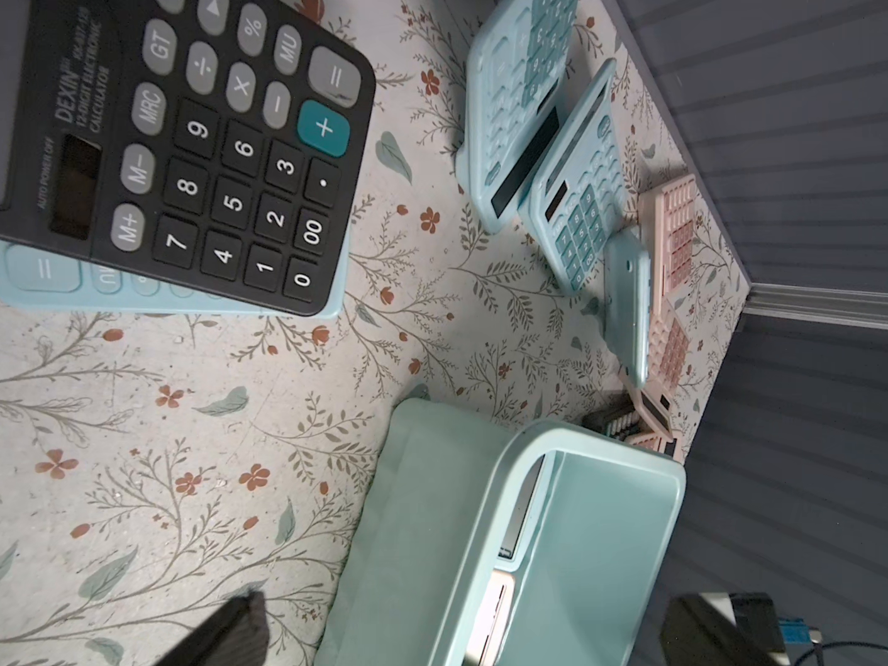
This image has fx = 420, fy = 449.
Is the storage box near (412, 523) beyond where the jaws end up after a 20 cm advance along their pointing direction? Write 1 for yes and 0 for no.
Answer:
0
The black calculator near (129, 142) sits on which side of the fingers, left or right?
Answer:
That's left.
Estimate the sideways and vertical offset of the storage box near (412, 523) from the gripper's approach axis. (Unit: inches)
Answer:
It's 1.1 in left and 4.0 in down in the gripper's frame.
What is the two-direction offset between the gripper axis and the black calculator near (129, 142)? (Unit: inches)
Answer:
It's 5.0 in left and 3.5 in up.
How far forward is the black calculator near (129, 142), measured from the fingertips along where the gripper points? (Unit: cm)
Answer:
Estimated 12.0 cm.
